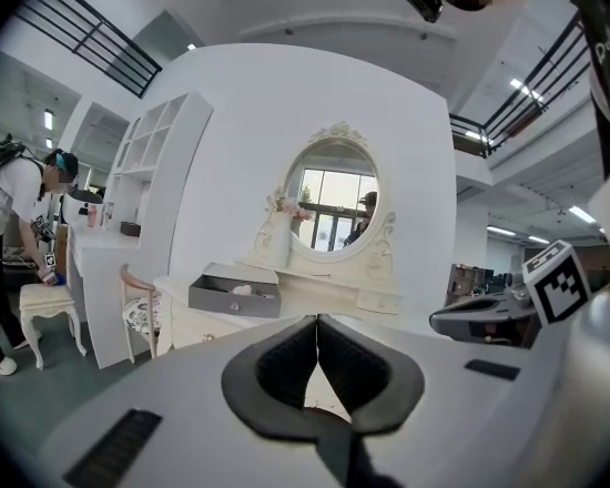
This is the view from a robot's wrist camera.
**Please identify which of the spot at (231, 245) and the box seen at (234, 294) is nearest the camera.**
The box seen at (234, 294).

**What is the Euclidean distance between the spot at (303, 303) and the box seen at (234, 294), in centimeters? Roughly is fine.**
27 centimeters.

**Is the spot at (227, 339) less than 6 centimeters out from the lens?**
No.

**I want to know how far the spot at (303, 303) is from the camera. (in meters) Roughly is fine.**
0.58 meters.

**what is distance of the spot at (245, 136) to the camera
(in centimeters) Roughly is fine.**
92 centimeters.

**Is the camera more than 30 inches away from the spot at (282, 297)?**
No.

